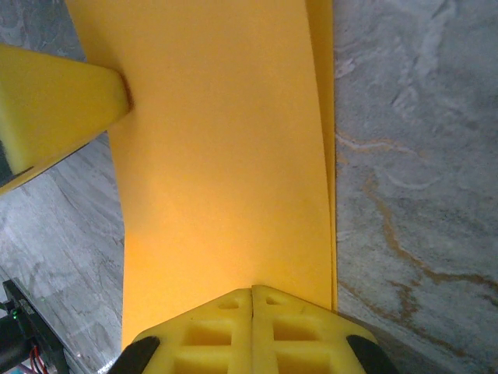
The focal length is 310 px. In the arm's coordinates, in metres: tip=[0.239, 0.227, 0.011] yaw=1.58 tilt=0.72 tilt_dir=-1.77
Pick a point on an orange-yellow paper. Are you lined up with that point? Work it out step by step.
Orange-yellow paper: pixel (219, 153)
Going straight down, the gripper lands at: (254, 301)
Gap right in the image ≈ -0.011 m
Gap up in the image ≈ 0.045 m
Image right, in the arm's axes = (cos(yaw), sin(yaw)) = (cos(1.58), sin(1.58)) = (-0.009, 1.000)
Image up, in the arm's axes = (-sin(yaw), cos(yaw)) = (-1.000, -0.009)
Move = gap right · image right + gap up · image up = -0.011 · (-0.009, 1.000) + 0.045 · (-1.000, -0.009) = (-0.045, -0.011) m
Target = tip + move = (0.239, 0.227) + (-0.045, -0.011) = (0.194, 0.216) m
Distance to move = √((-0.045)² + (-0.011)²) = 0.046 m
Lined up (within 0.02 m)? 0.046 ≥ 0.02, so no
